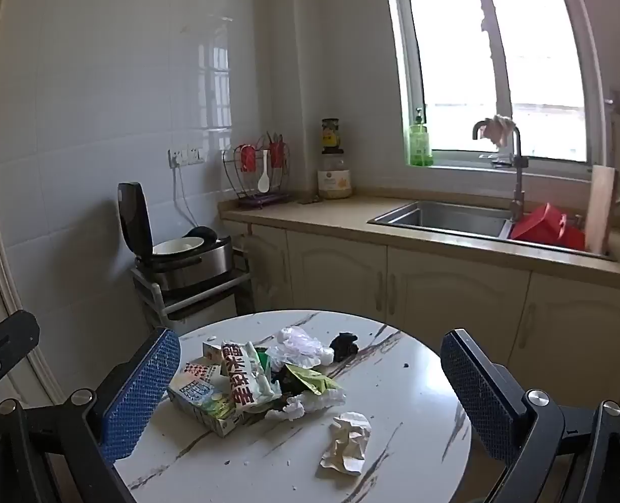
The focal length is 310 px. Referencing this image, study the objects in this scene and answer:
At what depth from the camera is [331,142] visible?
1.49m

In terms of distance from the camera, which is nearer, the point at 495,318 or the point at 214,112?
the point at 495,318

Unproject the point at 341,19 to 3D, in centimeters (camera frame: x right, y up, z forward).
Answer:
(17.2, 124.0, 132.8)

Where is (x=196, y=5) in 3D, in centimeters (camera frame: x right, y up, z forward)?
(-56.9, 124.3, 113.0)

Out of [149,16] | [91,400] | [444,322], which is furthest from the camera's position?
[149,16]

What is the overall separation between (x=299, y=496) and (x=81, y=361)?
1.25 metres

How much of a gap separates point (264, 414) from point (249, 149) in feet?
3.98

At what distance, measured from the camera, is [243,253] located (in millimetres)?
1279

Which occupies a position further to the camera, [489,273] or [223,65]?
[223,65]

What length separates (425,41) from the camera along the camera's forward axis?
4.080 feet

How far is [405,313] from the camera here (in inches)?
36.91

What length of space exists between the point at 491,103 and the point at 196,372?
1.53 metres

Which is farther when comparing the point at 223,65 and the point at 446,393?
the point at 223,65

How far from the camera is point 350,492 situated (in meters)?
0.28

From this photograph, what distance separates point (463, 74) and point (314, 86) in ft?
2.54

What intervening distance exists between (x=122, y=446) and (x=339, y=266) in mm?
1018

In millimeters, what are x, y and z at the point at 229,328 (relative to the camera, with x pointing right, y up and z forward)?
(-173, -167, 643)

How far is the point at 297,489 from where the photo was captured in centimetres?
28.8

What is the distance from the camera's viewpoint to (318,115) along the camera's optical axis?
152.8 cm

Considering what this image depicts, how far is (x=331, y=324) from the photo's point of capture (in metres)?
0.64

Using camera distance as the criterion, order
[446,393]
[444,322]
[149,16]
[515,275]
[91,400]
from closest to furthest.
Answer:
[91,400], [446,393], [515,275], [444,322], [149,16]

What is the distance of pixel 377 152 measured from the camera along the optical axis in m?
1.45

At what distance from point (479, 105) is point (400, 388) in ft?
4.42
